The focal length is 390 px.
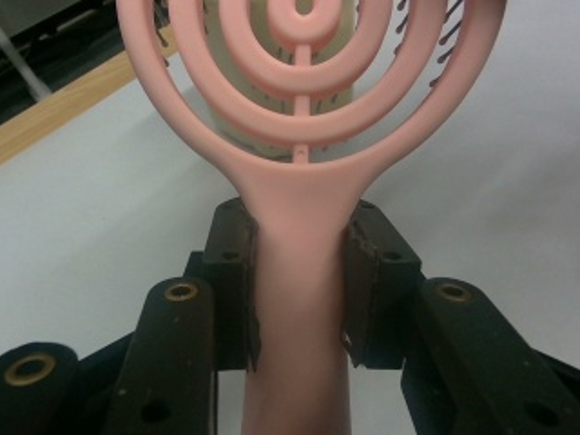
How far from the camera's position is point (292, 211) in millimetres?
85

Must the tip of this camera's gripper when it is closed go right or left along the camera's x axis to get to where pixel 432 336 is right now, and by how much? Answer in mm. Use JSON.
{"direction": "right", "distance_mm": 23}

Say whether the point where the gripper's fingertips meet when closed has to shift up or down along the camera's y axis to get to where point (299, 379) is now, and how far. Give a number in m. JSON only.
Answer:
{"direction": "down", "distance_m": 0.028}

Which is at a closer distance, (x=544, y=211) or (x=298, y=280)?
(x=298, y=280)

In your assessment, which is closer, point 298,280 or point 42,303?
point 298,280

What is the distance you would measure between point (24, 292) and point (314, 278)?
0.225 m

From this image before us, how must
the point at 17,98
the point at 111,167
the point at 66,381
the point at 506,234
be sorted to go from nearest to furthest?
the point at 66,381 < the point at 506,234 < the point at 111,167 < the point at 17,98

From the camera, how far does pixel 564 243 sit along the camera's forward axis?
20.9cm

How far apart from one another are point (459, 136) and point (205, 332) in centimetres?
24.3

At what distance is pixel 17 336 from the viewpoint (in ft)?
0.700

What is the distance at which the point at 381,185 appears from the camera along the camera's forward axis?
0.245 m

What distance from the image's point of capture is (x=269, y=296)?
0.087 metres

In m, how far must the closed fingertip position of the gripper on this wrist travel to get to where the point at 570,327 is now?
0.150

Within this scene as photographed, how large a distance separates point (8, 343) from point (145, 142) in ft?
0.541

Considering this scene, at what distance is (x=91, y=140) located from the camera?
12.16 inches

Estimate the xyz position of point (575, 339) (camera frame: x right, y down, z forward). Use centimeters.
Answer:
(12.4, 5.4, 18.2)

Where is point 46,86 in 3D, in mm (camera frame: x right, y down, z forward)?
(-979, -528, 1495)

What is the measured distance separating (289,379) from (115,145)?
271mm

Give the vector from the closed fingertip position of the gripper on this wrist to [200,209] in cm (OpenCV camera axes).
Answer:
(-5.9, -1.3, 13.8)

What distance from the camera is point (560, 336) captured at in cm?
18.4

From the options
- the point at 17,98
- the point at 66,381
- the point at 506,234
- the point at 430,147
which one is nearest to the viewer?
the point at 66,381

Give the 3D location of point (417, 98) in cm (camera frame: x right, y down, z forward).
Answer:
(9.3, -8.7, 29.8)

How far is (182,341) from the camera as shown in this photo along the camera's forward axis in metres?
0.058

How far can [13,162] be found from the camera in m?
0.307

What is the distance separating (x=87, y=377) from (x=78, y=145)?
29.7cm

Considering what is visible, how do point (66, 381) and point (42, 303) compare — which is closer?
point (66, 381)

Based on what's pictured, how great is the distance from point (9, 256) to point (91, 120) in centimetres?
13.6
